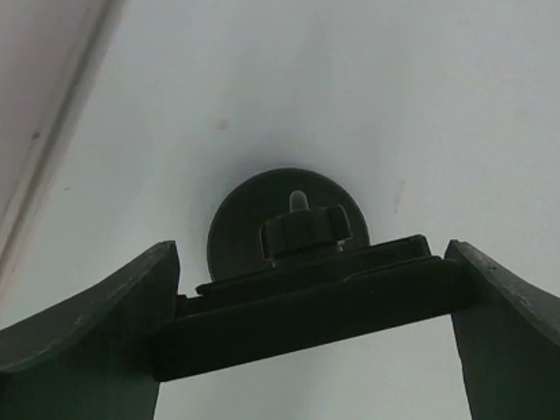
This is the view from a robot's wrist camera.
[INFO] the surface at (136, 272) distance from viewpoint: 122 millimeters.
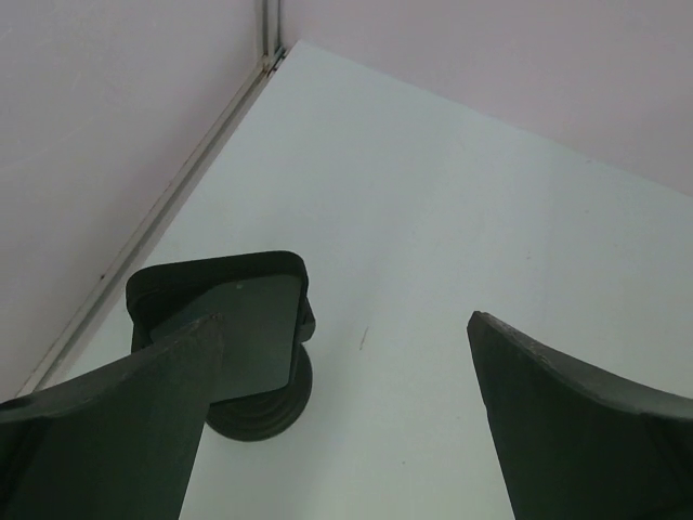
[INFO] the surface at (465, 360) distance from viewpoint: 444 millimeters.
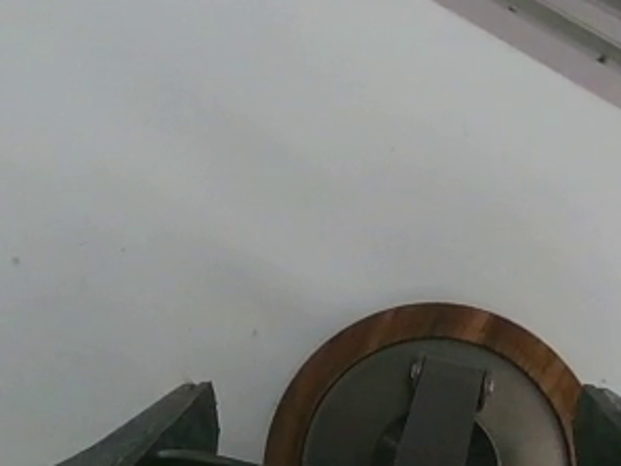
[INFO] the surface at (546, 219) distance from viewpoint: 243 millimeters.
